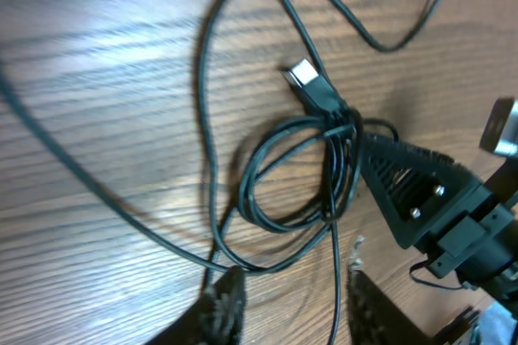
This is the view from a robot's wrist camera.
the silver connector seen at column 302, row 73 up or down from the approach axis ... up
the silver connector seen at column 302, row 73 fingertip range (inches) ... 6.0
